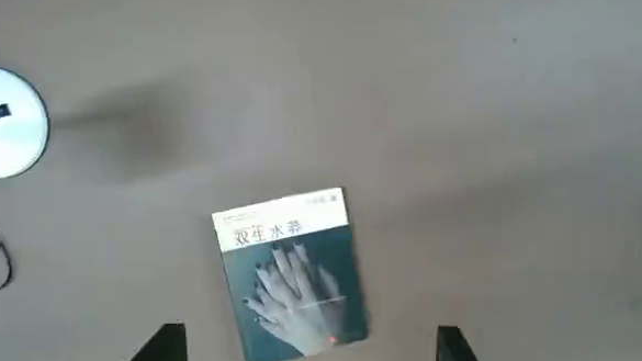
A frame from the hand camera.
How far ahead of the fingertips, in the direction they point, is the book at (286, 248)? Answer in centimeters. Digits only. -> 38.0
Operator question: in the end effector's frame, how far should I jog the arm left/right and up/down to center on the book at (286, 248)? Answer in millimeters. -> 61 to the left / 68 down
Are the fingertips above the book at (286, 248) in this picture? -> no
